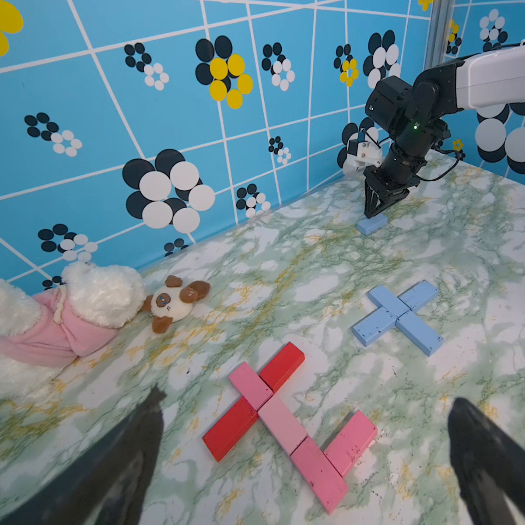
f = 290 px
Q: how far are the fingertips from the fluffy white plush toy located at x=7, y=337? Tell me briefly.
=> Roughly 429 mm.
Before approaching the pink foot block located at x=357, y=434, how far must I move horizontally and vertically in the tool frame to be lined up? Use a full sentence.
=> It's 65 mm to the right and 240 mm down in the gripper's frame.
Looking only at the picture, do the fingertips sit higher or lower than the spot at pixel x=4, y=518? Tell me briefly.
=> The fingertips are higher in the picture.
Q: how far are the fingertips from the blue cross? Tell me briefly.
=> Roughly 383 mm.
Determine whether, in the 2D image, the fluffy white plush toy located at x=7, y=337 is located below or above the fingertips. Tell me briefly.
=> The fluffy white plush toy located at x=7, y=337 appears above the fingertips in the 2D image.
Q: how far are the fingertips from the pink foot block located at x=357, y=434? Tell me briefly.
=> Roughly 288 mm.
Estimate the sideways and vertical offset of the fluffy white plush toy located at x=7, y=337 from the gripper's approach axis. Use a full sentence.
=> It's 344 mm to the left and 158 mm down in the gripper's frame.
